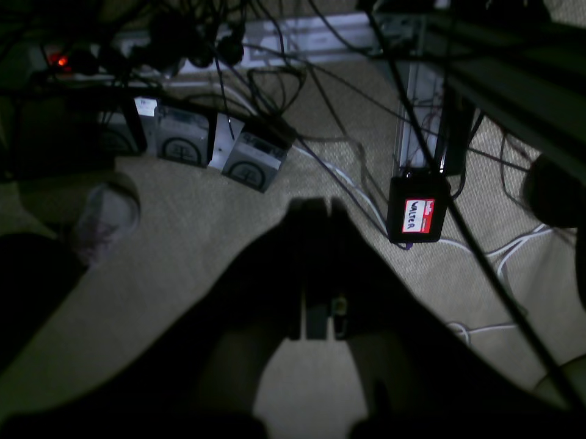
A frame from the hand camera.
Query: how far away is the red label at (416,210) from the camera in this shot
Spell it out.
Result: fifty-seven centimetres
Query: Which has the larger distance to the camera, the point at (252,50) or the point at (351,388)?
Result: the point at (351,388)
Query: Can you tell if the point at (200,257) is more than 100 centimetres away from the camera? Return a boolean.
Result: false
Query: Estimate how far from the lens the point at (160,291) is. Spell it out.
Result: eighty-five centimetres
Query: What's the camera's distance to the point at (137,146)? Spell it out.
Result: fifty-nine centimetres
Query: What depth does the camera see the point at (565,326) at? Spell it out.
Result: eighty-two centimetres
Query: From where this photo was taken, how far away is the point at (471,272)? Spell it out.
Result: seventy-six centimetres
